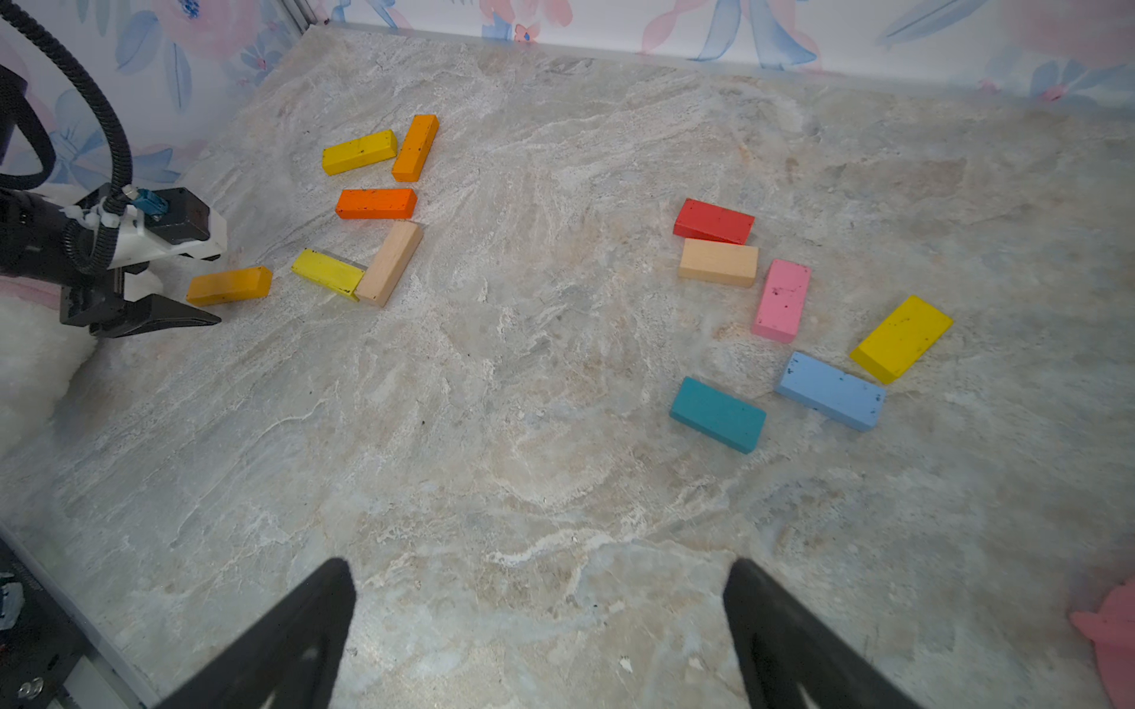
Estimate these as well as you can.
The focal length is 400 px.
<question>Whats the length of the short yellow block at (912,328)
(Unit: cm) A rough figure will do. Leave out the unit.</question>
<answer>7</answer>
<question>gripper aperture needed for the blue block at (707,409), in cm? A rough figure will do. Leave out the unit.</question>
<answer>3</answer>
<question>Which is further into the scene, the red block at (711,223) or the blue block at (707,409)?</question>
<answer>red block</answer>
